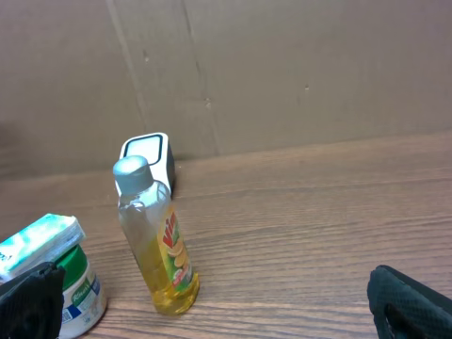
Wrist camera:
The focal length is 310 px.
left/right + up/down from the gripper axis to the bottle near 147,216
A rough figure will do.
7 cm to the left / 8 cm down

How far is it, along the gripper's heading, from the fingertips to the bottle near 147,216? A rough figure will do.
15 cm

